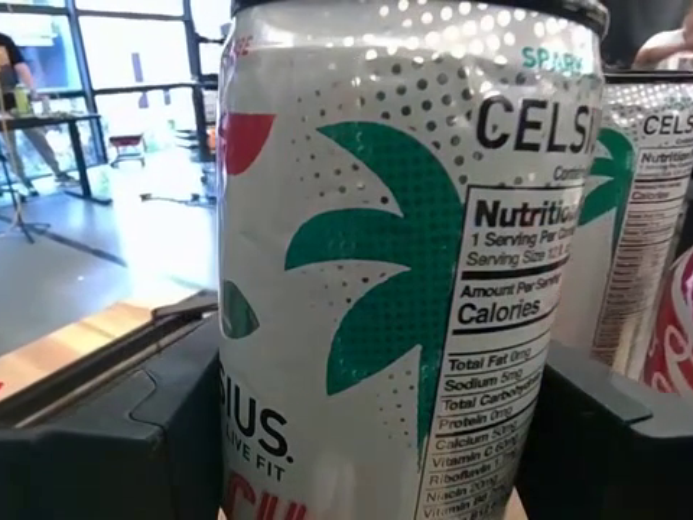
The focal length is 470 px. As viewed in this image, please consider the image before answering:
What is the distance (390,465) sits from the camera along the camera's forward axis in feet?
0.21

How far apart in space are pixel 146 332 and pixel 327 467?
1.760 feet

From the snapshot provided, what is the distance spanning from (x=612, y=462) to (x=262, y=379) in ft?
0.17

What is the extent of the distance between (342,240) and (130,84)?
4943 millimetres

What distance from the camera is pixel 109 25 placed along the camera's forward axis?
399.4cm

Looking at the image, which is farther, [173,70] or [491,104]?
[173,70]

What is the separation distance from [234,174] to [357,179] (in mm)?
17

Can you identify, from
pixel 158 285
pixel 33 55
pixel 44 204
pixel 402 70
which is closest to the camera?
pixel 402 70

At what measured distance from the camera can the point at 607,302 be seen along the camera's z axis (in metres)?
0.17

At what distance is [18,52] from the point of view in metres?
3.46

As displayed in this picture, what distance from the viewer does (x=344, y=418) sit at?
63 mm

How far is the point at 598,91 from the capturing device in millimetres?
62

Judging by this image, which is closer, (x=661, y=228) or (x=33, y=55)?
(x=661, y=228)

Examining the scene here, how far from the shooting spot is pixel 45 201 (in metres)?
4.19

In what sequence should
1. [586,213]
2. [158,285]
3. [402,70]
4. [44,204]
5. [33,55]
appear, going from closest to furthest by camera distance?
[402,70] → [586,213] → [158,285] → [33,55] → [44,204]

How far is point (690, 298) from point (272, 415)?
0.11 metres

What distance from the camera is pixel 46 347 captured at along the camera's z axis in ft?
1.80

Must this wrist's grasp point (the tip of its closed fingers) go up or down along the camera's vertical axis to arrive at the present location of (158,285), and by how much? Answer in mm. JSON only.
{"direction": "down", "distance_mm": 123}

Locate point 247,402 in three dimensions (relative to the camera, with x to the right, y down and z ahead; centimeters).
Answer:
(-1.4, 2.1, 6.7)

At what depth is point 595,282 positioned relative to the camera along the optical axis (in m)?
0.17

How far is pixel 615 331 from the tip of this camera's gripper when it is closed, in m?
0.12

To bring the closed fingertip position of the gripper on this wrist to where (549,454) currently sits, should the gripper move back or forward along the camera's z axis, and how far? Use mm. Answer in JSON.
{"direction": "back", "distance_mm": 26}

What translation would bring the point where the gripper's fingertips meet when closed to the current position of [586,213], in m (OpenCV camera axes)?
(0.074, -0.033, 0.048)

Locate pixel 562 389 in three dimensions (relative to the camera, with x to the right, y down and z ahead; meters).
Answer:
(0.036, 0.022, 0.080)

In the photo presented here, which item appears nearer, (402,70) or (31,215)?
(402,70)

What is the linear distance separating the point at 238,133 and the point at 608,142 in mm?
132

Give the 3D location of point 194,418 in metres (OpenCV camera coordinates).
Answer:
(-0.024, 0.024, 0.071)
